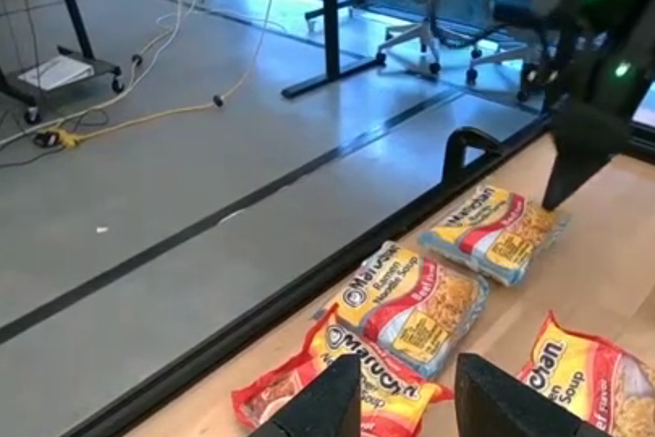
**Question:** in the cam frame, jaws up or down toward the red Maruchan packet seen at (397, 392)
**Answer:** Judging by the wrist camera, the tool tip reaches alignment with the red Maruchan packet seen at (397, 392) by moving down.

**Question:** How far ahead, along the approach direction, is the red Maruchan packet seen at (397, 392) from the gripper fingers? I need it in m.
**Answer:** Along the gripper's pointing direction, the red Maruchan packet seen at (397, 392) lies ahead of the fingertips by 0.232 metres.

